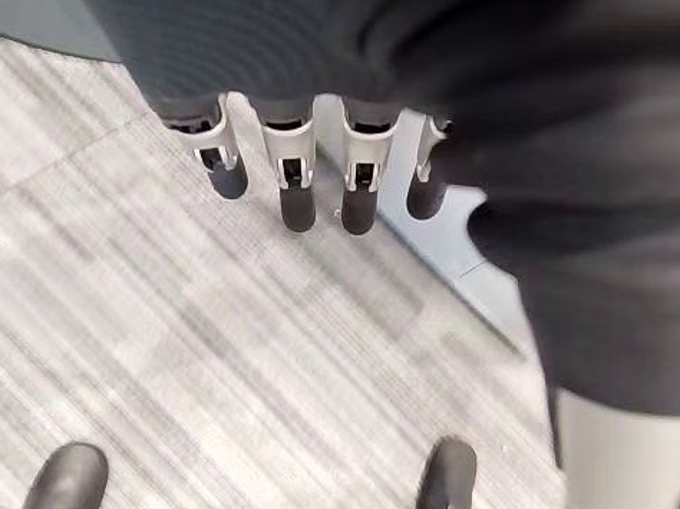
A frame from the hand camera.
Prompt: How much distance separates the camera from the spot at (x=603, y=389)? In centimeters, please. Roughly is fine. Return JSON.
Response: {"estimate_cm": 12}

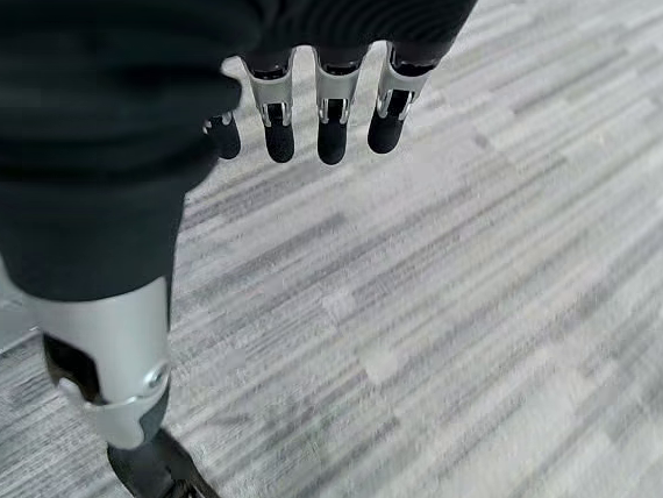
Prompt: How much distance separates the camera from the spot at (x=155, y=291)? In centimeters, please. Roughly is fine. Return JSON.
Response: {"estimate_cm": 7}

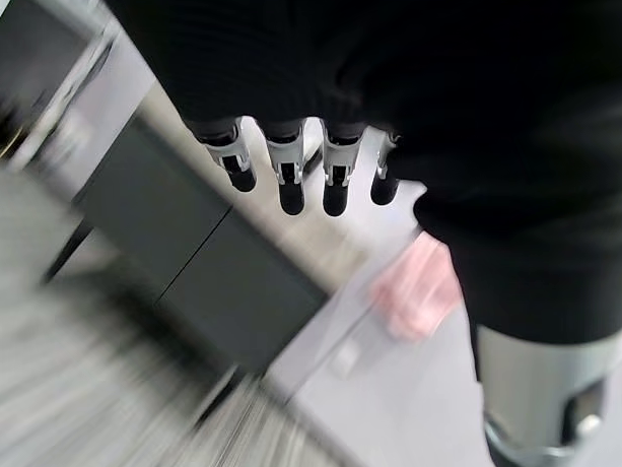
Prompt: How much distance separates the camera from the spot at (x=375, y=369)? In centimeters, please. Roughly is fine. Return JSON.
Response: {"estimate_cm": 114}

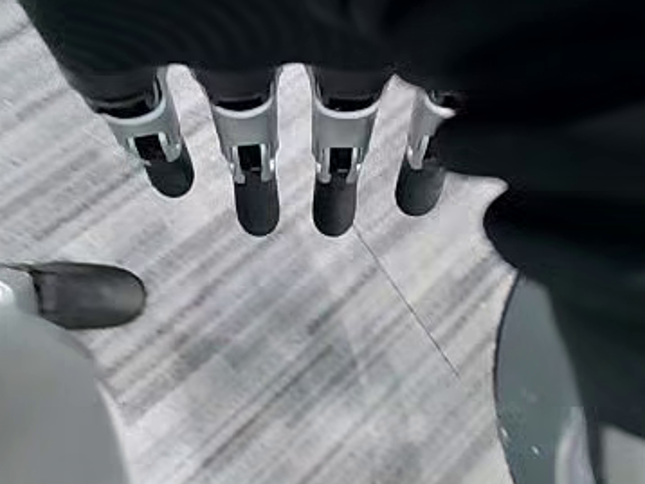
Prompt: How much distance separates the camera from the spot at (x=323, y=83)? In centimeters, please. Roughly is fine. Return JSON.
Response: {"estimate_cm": 12}

